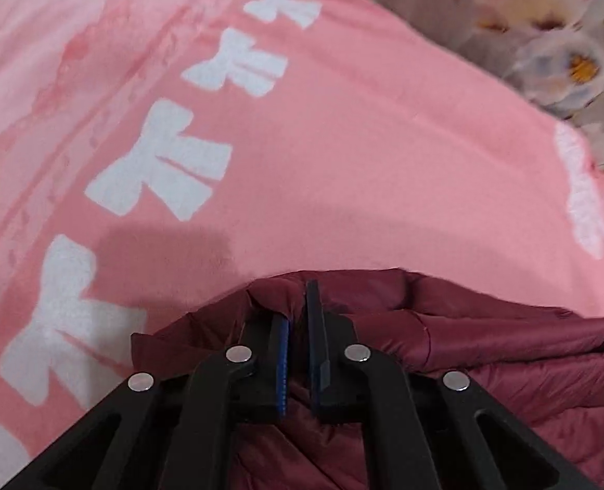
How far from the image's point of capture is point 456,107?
0.367 meters

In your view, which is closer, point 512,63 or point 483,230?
point 483,230

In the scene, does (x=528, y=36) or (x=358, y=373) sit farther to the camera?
(x=528, y=36)

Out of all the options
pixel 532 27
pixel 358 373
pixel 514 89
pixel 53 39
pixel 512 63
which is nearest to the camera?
pixel 358 373

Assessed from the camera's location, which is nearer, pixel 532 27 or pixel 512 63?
pixel 532 27

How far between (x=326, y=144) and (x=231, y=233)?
0.420 feet

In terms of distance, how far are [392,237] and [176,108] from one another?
222mm

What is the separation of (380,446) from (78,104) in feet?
1.069

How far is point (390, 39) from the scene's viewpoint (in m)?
0.371

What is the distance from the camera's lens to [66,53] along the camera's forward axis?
211mm

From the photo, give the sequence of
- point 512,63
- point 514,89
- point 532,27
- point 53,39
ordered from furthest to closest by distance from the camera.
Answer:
point 514,89
point 512,63
point 532,27
point 53,39

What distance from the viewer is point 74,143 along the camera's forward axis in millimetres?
212

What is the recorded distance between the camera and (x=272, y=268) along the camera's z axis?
0.751 ft

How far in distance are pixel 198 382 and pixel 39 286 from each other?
0.184m

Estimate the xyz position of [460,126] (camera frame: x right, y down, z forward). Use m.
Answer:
(0.212, -0.153, 0.367)

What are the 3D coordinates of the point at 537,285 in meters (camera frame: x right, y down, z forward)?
(0.271, 0.055, 0.296)

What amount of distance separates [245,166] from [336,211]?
0.275 ft

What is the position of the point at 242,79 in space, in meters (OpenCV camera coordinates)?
(-0.060, -0.165, 0.288)

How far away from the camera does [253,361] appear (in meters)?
0.076

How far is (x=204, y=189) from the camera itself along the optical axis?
23.4cm

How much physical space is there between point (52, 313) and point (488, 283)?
36.6 cm

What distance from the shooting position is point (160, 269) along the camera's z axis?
7.89 inches

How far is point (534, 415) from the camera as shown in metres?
0.160
